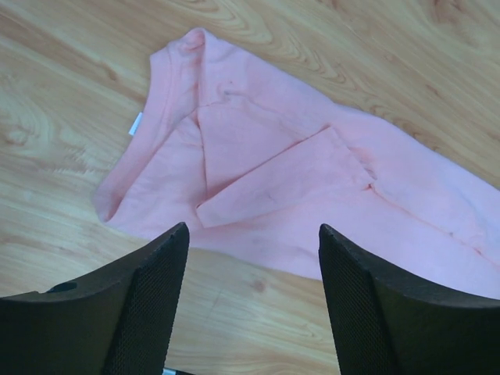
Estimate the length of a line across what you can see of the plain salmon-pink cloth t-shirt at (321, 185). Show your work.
Actual size: about 21.1 cm
Edges: (287, 271), (353, 109)
Size in pixels = sqrt((353 - 287)^2 + (271 - 109)^2) = 175 px
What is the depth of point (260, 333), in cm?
35.6
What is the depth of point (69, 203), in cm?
29.0
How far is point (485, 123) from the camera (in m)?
0.44
